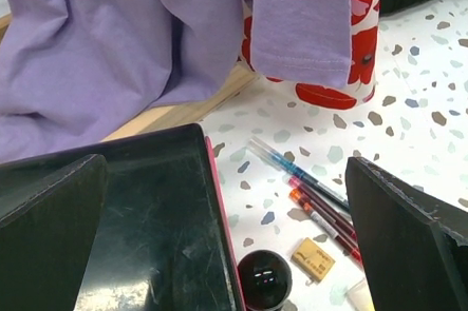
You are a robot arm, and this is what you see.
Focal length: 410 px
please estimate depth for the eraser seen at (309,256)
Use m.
0.357
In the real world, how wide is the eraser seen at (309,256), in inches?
0.9
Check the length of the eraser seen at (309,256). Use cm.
3.2
